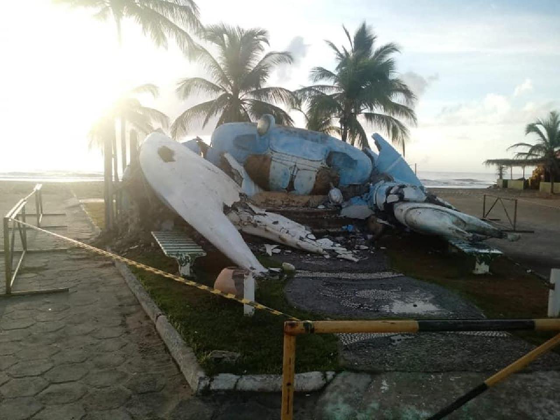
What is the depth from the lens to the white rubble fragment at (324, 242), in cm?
895.3
